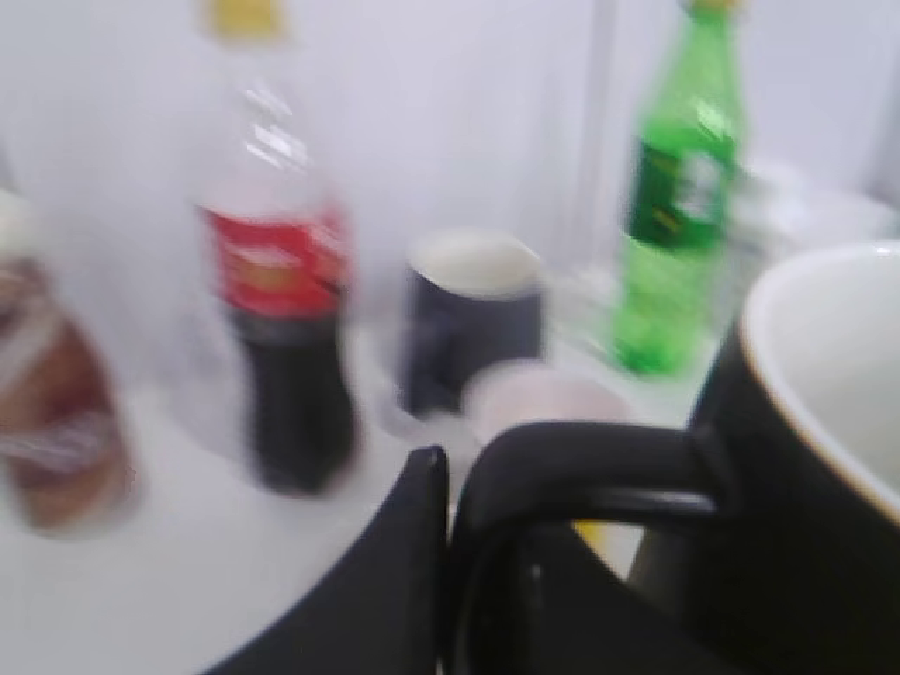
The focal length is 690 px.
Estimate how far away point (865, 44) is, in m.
0.66
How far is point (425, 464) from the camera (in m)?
0.11
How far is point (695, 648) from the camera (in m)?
0.07
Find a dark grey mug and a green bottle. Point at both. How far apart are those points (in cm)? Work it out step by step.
Dark grey mug: pixel (476, 308), depth ~ 39.8 cm
Green bottle: pixel (692, 130), depth ~ 39.1 cm
Gap across the image ~ 15.7 cm
Depth gap = 39.8 - 39.1 = 0.7 cm
Distance = sqrt(gap across the image**2 + depth gap**2) = sqrt(15.7**2 + 0.7**2) = 15.7 cm
